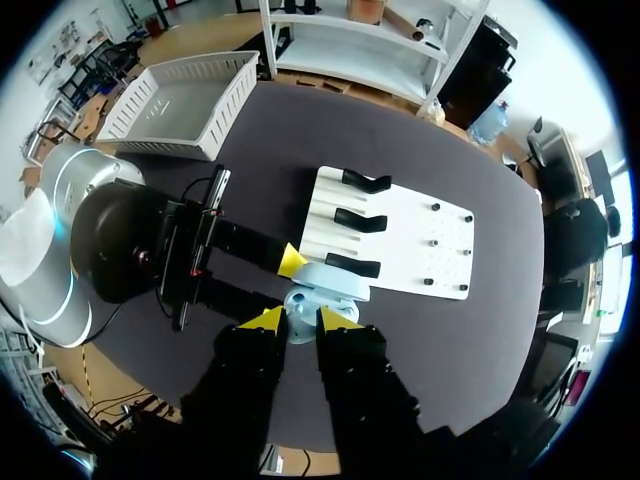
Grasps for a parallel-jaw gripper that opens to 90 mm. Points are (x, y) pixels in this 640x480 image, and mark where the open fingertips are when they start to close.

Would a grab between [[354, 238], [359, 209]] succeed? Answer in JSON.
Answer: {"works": true}

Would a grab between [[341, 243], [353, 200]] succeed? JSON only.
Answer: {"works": true}

